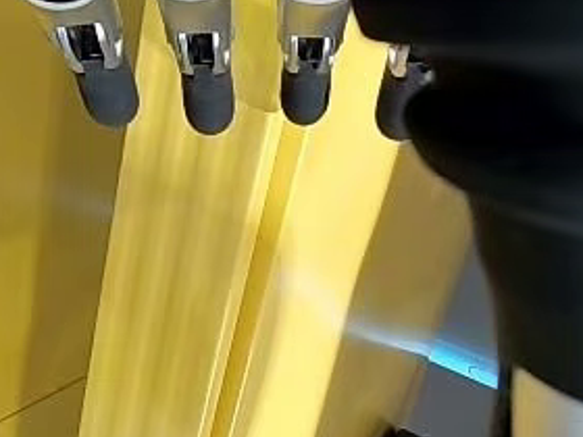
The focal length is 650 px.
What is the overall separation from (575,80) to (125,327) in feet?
0.50

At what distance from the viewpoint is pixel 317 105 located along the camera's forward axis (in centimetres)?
15.2

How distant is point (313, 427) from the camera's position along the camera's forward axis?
0.28 metres

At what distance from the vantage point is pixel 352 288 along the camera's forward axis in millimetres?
271

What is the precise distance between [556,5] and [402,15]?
13 mm

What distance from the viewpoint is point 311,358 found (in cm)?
24.6

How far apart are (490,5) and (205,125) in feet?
0.35

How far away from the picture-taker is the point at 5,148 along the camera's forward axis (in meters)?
0.48

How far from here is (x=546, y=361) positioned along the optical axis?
6.2 cm

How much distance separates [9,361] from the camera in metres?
0.54

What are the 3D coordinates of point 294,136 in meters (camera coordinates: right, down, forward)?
(0.001, -0.021, 0.168)

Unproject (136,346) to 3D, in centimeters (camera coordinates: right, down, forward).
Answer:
(-4.5, 3.7, 18.2)

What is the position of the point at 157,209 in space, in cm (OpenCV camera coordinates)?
(-3.5, -0.2, 16.9)

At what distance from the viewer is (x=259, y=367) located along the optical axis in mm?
195

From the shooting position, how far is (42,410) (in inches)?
23.69

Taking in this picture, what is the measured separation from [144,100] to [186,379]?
0.250 ft
